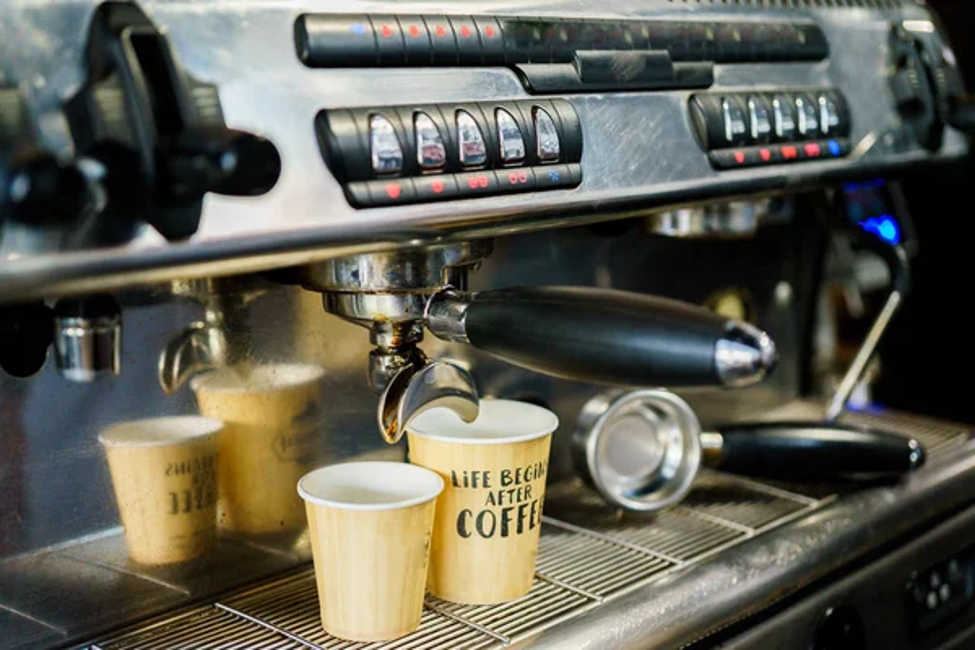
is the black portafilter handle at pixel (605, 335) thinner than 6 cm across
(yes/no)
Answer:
Yes
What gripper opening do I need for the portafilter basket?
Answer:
6.9 cm
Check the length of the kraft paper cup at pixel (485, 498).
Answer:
9.6 cm
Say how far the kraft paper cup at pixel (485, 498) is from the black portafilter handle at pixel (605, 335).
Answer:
13.9 cm
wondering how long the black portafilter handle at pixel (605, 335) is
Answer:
14.3 cm
